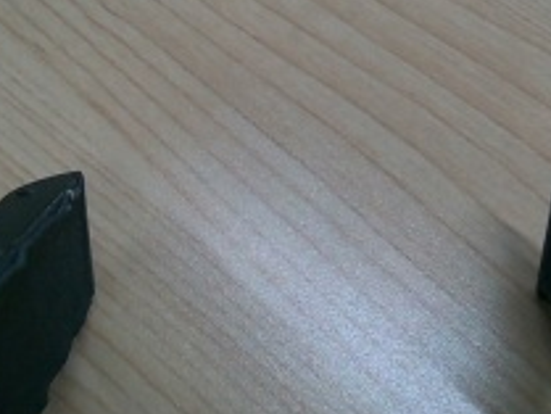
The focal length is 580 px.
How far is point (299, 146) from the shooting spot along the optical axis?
0.383 ft

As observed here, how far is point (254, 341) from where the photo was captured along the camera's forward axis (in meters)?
0.10

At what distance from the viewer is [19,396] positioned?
6.7 centimetres

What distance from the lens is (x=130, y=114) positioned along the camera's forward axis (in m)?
0.12

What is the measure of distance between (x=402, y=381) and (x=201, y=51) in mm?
80

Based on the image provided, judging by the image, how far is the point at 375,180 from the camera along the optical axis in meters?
0.11

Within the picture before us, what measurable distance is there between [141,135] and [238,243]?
0.104ft

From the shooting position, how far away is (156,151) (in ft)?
0.38

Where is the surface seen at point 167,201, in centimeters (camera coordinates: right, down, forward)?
(-2.1, -0.1, 11.1)

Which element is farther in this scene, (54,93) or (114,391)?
(54,93)

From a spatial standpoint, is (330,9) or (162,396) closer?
(162,396)

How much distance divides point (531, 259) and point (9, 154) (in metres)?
0.10

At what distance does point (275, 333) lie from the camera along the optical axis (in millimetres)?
101

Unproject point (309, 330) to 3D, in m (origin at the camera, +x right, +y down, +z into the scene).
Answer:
(0.006, 0.021, 0.101)

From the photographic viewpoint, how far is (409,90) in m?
0.12

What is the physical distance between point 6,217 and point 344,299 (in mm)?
58

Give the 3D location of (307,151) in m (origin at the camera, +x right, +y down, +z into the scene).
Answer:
(0.006, -0.011, 0.116)

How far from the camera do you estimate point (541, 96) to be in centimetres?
12.2

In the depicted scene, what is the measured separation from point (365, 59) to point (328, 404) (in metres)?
0.07

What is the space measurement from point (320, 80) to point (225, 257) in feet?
0.15
